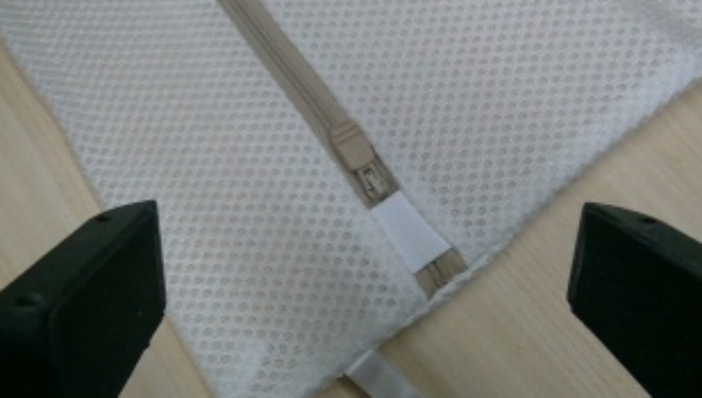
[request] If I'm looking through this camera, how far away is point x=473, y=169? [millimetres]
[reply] About 165 millimetres
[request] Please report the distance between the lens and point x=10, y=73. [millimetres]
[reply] About 180 millimetres
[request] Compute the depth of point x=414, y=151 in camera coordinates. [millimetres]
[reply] About 167 millimetres
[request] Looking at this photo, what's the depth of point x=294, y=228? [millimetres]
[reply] About 163 millimetres
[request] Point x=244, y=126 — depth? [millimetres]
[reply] About 171 millimetres
